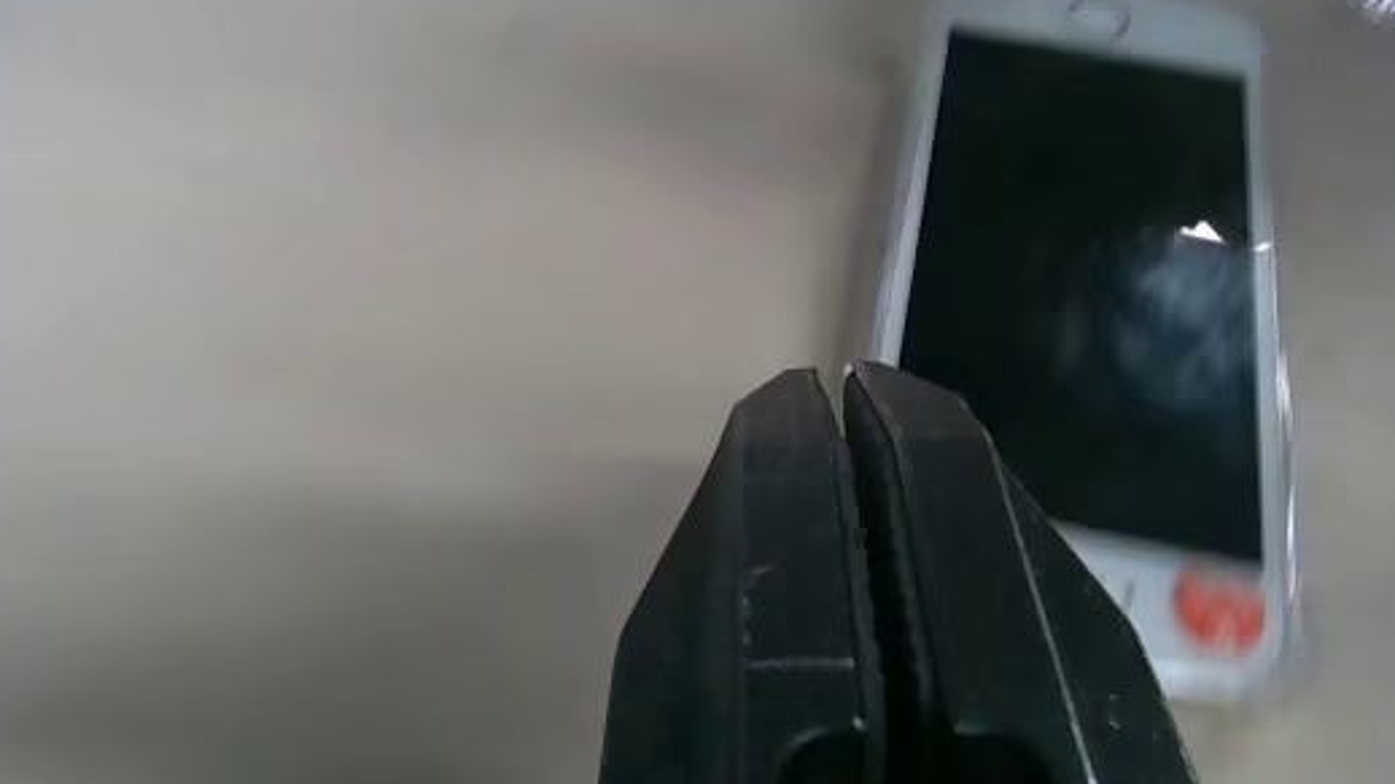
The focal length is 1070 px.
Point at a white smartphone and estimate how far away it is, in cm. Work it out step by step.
Location: (1081, 241)
Edges: (873, 345), (1277, 330)
Apparent size = sqrt((1277 - 873)^2 + (345 - 330)^2) = 404 px
Real size: about 6.2 cm
Depth = focal length * real size / apparent size = 1070 * 6.2 / 404 = 16.4 cm
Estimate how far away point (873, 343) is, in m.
0.159
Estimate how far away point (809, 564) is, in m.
0.066
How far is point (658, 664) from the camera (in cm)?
6.3
